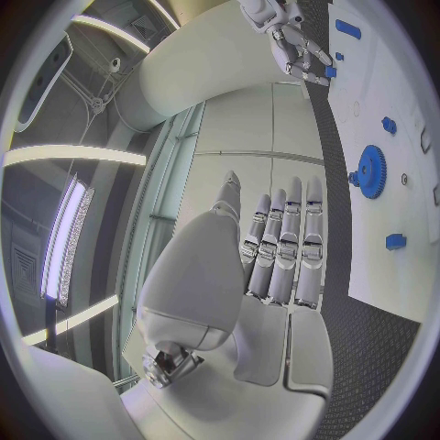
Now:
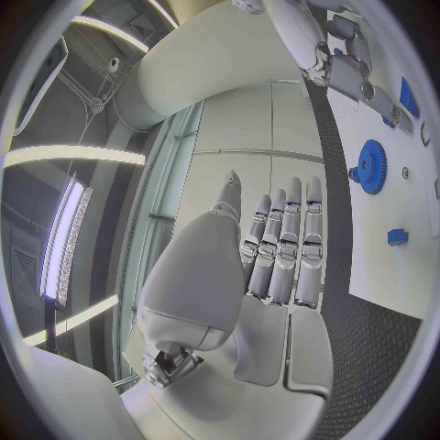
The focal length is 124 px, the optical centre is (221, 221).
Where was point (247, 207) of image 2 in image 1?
[246, 208]
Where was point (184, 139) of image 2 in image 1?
[185, 140]
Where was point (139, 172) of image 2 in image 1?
[140, 173]
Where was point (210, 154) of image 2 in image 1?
[211, 155]
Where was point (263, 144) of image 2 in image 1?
[264, 146]
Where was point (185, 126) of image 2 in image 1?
[186, 127]
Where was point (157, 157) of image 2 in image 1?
[158, 157]
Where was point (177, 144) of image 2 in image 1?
[178, 145]
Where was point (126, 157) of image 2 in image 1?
[127, 157]
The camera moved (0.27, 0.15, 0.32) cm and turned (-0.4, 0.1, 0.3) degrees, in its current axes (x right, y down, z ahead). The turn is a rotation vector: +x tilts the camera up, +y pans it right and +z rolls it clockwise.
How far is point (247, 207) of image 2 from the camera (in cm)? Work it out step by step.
Same point in image 1: (246, 208)
Lens distortion: small
Corrected for the turn = (246, 208) rotated by (0.4, -0.1, -0.3) degrees = (246, 207)
Parallax in x = 246 - 247 = -1 px, too small to triangulate
Estimated depth ~ 96.6 cm
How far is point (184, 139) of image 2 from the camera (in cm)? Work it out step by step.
Same point in image 1: (185, 140)
Lens distortion: too large to triangulate
Estimated depth ~ 184.0 cm
